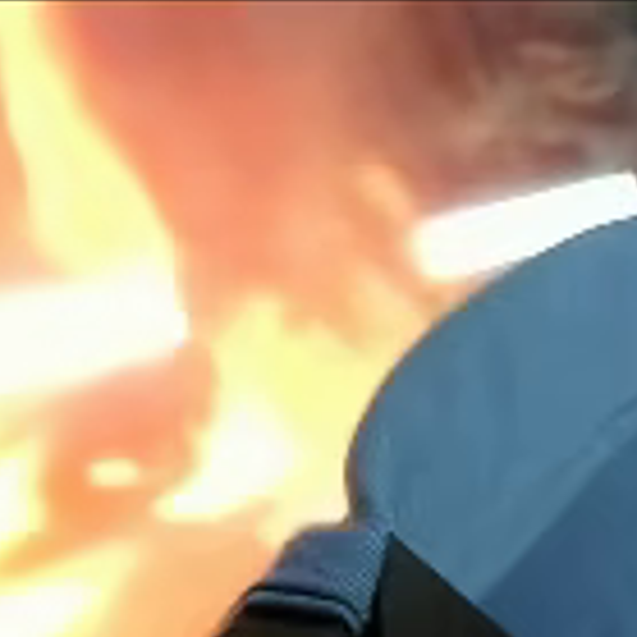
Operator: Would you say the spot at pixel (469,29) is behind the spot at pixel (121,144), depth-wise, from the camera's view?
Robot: Yes.
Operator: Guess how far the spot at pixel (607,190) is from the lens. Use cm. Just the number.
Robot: 54.4
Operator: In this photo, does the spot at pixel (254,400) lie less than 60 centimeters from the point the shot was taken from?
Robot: Yes.
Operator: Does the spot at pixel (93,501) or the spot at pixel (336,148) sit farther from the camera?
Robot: spot at pixel (336,148)
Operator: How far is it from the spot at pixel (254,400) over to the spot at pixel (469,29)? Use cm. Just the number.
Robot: 22.4
